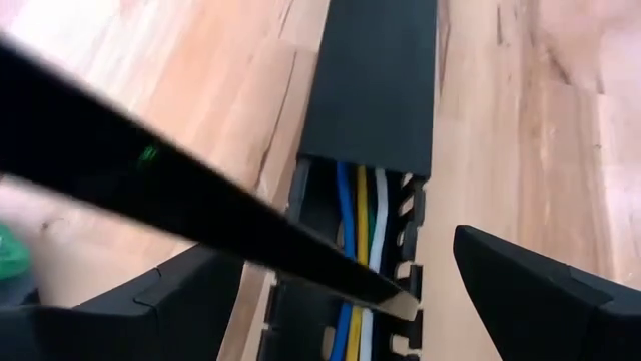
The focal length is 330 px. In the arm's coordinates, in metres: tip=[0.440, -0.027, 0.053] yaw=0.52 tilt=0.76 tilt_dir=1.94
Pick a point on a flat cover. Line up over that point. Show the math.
Flat cover: at (376, 80)
Where the gripper would land: (330, 264)
Error right in the picture ~ 0.013 m
Error up in the picture ~ 0.066 m
Picture right, in the arm's axes = (cos(yaw), sin(yaw)) = (cos(0.52), sin(0.52)) = (0.868, 0.497)
Picture up, in the arm's axes = (-sin(yaw), cos(yaw)) = (-0.497, 0.868)
Move = error right * picture right + error up * picture up = 0.013 * (0.868, 0.497) + 0.066 * (-0.497, 0.868) = (-0.022, 0.064) m
Target = tip + move = (0.440, -0.027) + (-0.022, 0.064) = (0.418, 0.037) m
Length of the move = sqrt((-0.022)**2 + 0.064**2) = 0.068 m
Lined up to begin with (within 0.02 m)? 0.068 >= 0.02, so no
